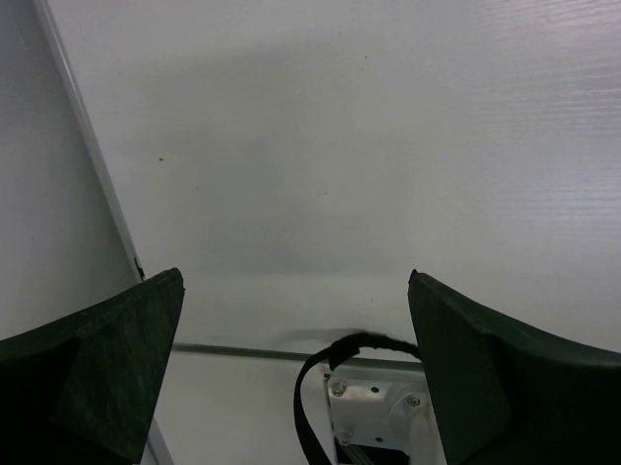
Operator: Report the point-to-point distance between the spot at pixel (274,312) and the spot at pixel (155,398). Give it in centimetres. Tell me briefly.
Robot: Approximately 19.3 centimetres.
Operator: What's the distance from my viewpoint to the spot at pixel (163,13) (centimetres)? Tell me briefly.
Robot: Approximately 23.4 centimetres.
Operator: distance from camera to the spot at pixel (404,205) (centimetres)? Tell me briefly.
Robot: Approximately 24.8 centimetres.
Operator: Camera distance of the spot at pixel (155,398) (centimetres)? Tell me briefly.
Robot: Somewhere near 12.5 centimetres.
